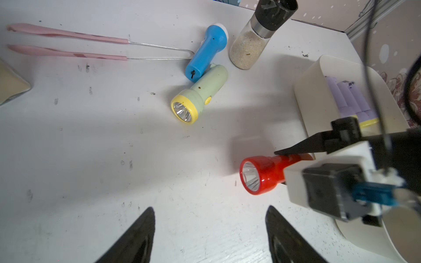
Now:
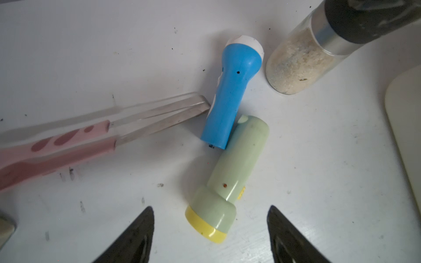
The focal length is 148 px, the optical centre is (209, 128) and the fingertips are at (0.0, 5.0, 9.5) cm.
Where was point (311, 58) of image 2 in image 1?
[251, 42]
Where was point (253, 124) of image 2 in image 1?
[219, 66]
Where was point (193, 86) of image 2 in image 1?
[184, 47]
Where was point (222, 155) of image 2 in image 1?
[199, 79]
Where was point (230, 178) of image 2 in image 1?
[203, 86]
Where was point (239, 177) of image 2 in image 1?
[208, 87]
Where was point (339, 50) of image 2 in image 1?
[263, 35]
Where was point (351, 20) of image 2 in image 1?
[265, 17]
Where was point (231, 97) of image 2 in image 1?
[208, 49]
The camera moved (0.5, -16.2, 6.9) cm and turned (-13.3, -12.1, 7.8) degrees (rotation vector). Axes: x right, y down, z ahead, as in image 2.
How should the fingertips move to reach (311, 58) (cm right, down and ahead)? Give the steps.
Match in image 1: (251, 42)
Lens distortion: small
With the camera's turn undone = (251, 42) rotated by (13.3, 12.1, -7.8) degrees = (282, -33)
Parallax in y = -33 - 58 = -91 px
Pixels from centre = -33 - 128 = -161 px
Depth = (focal length * move down - pixels from centre * move ahead) / parallax = (148 * (-16.2) - (-161) * 6.9) / (-91) = (-2397.6 - (-1110.9)) / (-91) = -1286.7 / (-91) = 14.1 cm
Right of the camera: about 9.7 cm
Down from the camera: about -6.4 cm
From the fingertips = (right, down, depth) - fingertips = (9.7, -6.4, 14.1) - (0.0, 5.0, 9.5) = (9.7, -11.4, 4.6) cm
Between the fingers? no
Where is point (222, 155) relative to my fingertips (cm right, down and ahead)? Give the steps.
Match in image 1: (199, 79)
Lens distortion: small
With the camera's turn undone = (199, 79) rotated by (13.3, 12.1, -7.8) degrees = (221, 37)
Parallax in y = 37 - 155 = -118 px
Pixels from centre = 37 - 128 = -91 px
Depth = (focal length * move down - pixels from centre * move ahead) / parallax = (148 * (-16.2) - (-91) * 6.9) / (-118) = (-2397.6 - (-627.9)) / (-118) = -1769.7 / (-118) = 15.0 cm
Right of the camera = (x - centre x) * depth / focal length = (222 - 209) * 15.0 / 148 = 1.3 cm
Down from the camera = (y - centre y) * depth / focal length = (155 - 128) * 15.0 / 148 = 2.7 cm
From the fingertips = (right, down, depth) - fingertips = (1.3, 2.7, 15.0) - (0.0, 5.0, 9.5) = (1.3, -2.3, 5.5) cm
Between the fingers? no
